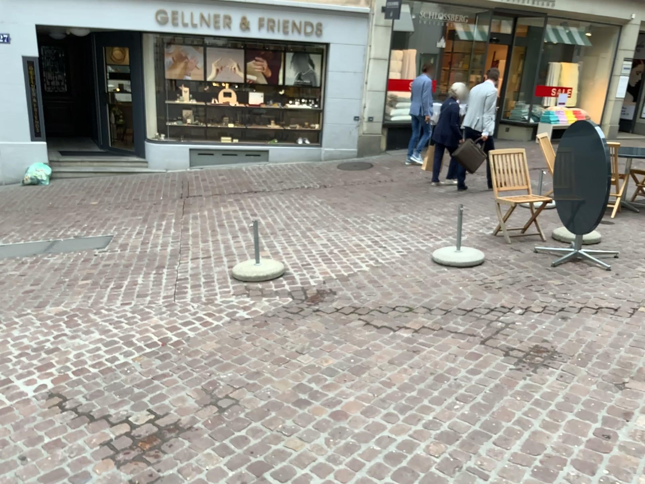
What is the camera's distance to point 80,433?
255cm

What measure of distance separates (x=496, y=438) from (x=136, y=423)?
1682 millimetres

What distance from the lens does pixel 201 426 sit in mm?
2568

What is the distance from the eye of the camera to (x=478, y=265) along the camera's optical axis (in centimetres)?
483

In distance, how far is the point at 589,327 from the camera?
3537mm

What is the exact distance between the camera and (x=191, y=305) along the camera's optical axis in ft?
13.5

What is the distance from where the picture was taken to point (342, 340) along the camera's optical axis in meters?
3.45

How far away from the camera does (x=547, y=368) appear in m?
3.01

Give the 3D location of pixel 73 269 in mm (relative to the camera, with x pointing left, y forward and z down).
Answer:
(2252, 4992, 253)

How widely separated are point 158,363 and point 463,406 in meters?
1.75

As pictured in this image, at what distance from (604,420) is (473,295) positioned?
1.71m

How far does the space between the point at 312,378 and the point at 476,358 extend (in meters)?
0.97

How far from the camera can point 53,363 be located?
3.26 meters

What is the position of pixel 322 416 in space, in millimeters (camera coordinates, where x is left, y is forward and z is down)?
(-26, 2613, 838)

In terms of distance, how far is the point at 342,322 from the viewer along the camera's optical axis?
372 centimetres

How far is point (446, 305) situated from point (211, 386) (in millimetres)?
1872

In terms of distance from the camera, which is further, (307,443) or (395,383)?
(395,383)

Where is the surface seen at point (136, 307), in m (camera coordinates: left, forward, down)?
(1.37, 4.10, 0.49)

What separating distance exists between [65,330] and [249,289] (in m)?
1.38
